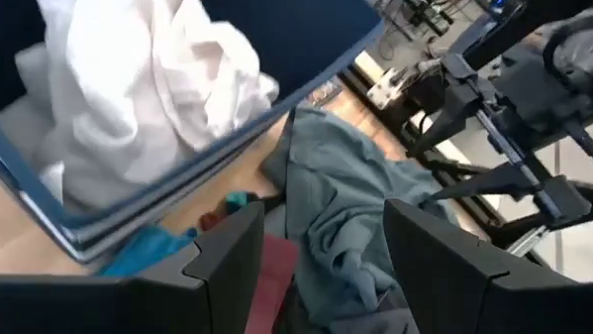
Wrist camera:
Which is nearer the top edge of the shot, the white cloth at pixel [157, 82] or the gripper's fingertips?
The white cloth at pixel [157, 82] is nearer the top of the shot than the gripper's fingertips.

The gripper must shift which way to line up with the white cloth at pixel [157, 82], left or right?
It's left for the white cloth at pixel [157, 82].

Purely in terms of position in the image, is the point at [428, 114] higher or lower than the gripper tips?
In the image, the point at [428, 114] appears higher than the gripper tips.

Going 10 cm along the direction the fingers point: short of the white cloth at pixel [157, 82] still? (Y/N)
Y

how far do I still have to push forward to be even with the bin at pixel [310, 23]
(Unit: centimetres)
Still 36.3 cm.

